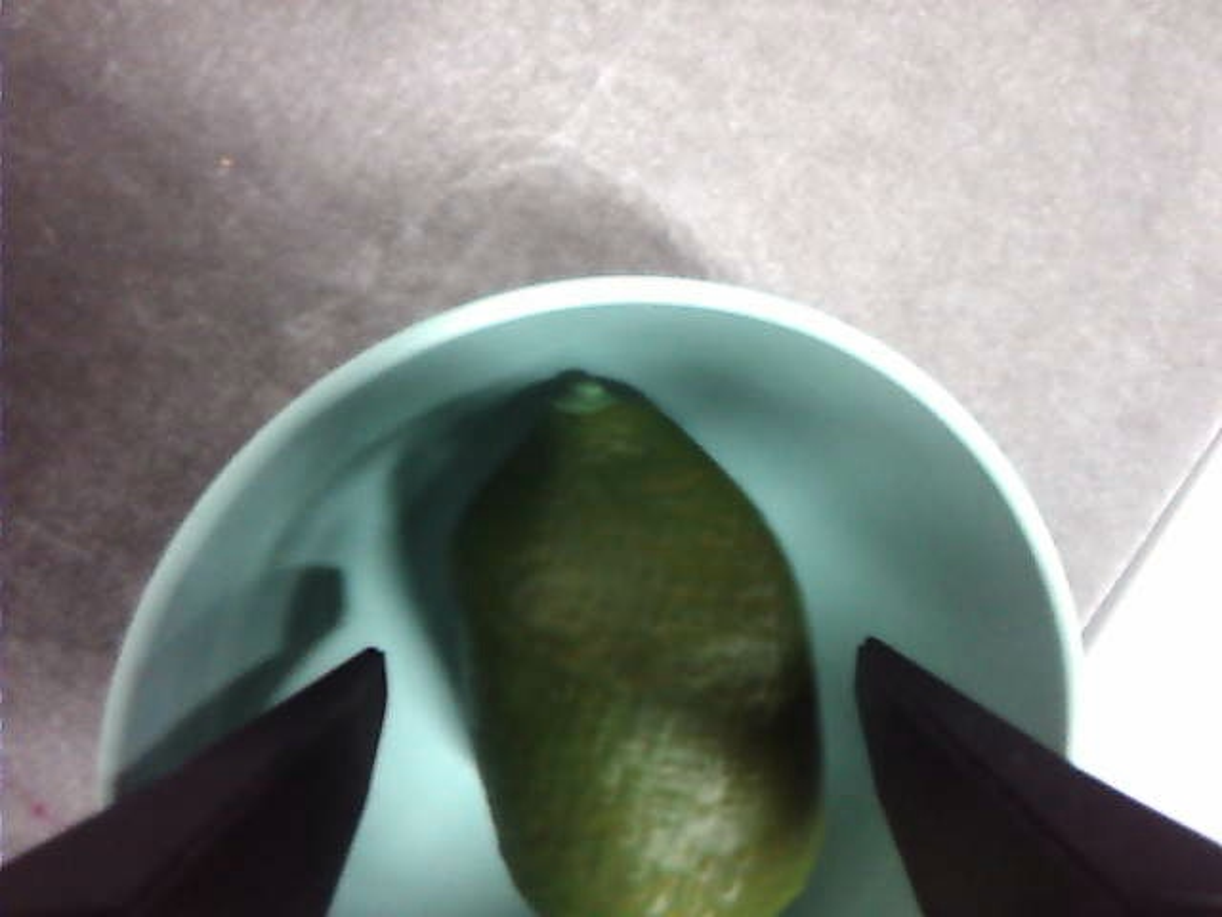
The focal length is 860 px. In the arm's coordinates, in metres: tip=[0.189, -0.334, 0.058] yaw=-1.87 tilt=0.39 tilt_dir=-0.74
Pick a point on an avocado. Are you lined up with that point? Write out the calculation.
Avocado: at (640, 652)
Where the gripper would land: (632, 668)
Offset right in the image ≈ -0.002 m
Offset up in the image ≈ 0.006 m
Image right, in the arm's axes = (cos(yaw), sin(yaw)) = (cos(-1.87), sin(-1.87)) = (-0.295, -0.956)
Image up, in the arm's axes = (-sin(yaw), cos(yaw)) = (0.956, -0.295)
Move = offset right × image right + offset up × image up = -0.002 × (-0.295, -0.956) + 0.006 × (0.956, -0.295) = (0.006, 0.000) m
Goal = tip + move = (0.189, -0.334) + (0.006, 0.000) = (0.195, -0.334) m
Length of the move = √(0.006² + 0.000²) = 0.006 m
Lined up (within 0.02 m)? 0.006 < 0.02, so yes
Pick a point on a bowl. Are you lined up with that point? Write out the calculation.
Bowl: at (898, 518)
Where the gripper would land: (632, 668)
Offset right in the image ≈ 0.042 m
Offset up in the image ≈ 0.020 m
Image right, in the arm's axes = (cos(yaw), sin(yaw)) = (cos(-1.87), sin(-1.87)) = (-0.295, -0.956)
Image up, in the arm's axes = (-sin(yaw), cos(yaw)) = (0.956, -0.295)
Move = offset right × image right + offset up × image up = 0.042 × (-0.295, -0.956) + 0.020 × (0.956, -0.295) = (0.007, -0.046) m
Goal = tip + move = (0.189, -0.334) + (0.007, -0.046) = (0.196, -0.380) m
Length of the move = √(0.007² + (-0.046)²) = 0.047 m
Lined up (within 0.02 m)? 0.047 ≥ 0.02, so no
